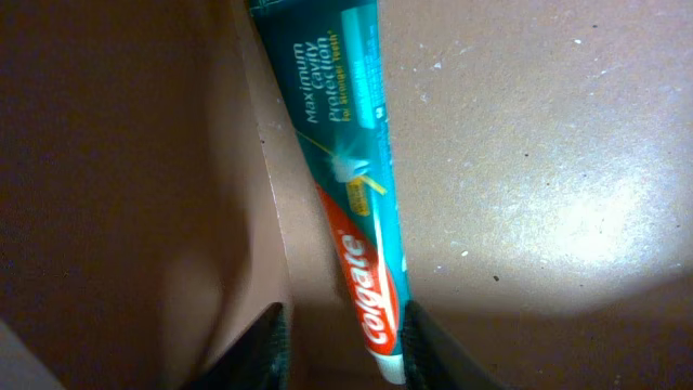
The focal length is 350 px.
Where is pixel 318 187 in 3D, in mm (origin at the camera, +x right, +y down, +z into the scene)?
(-8, -2, 100)

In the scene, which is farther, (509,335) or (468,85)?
(509,335)

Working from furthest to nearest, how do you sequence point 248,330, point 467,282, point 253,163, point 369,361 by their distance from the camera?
point 369,361, point 467,282, point 253,163, point 248,330

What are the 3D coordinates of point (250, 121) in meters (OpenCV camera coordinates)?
(-0.029, -0.022, 0.106)

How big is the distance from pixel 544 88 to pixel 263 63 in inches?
2.99

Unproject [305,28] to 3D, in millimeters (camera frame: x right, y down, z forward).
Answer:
(-10, -38, 80)

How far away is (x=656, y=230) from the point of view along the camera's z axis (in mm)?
108

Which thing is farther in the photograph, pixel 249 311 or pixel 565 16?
pixel 249 311

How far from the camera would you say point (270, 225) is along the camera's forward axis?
0.12 m

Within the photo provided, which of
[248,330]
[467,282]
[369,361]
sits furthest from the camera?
[369,361]

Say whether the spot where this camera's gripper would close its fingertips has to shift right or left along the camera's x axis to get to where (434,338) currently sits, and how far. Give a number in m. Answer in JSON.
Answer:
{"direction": "right", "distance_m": 0.019}

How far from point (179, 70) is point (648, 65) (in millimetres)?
109

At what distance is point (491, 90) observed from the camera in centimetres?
9.3

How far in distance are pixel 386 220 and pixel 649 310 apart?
0.350 ft

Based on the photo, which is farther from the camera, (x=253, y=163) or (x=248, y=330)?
(x=253, y=163)

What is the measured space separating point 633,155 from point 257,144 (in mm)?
110

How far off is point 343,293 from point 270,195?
0.05 m

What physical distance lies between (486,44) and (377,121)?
0.03 m

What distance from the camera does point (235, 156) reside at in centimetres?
9.9

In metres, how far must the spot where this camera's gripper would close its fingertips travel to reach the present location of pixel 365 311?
0.02

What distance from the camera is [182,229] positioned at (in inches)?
3.01

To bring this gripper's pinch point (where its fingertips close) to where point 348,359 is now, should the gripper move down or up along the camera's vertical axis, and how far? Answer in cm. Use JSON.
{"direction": "down", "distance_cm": 4.4}

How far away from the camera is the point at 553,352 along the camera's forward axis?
0.14 m

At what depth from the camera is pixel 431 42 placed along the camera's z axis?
89mm

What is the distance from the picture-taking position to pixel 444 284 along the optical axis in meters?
0.13

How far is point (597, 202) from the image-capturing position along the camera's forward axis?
0.348ft

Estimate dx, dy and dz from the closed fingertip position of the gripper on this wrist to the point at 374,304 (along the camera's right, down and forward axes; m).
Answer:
(0.010, 0.002, 0.019)
